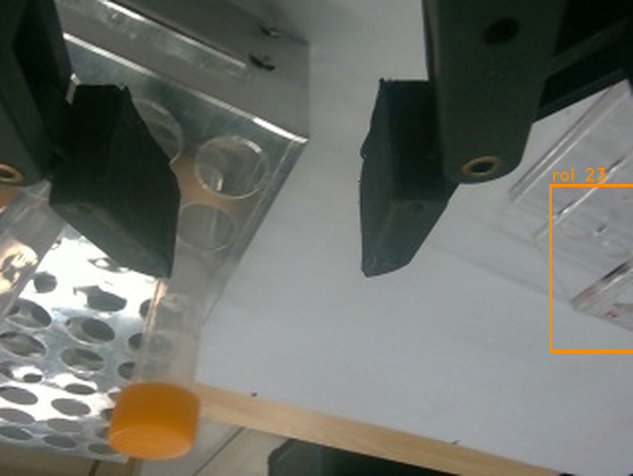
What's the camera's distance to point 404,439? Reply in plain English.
Depth: 438 millimetres.
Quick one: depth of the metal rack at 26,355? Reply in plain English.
Roughly 172 millimetres.
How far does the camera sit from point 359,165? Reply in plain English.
199 millimetres.
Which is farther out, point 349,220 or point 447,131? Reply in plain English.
Point 349,220 is further away.
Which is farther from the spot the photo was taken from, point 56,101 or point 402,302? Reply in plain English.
It would be point 402,302.
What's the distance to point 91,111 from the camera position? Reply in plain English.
75 millimetres from the camera.
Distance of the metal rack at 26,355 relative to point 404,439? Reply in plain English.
Close to 371 millimetres.
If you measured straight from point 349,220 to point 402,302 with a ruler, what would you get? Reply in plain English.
They're about 74 millimetres apart.
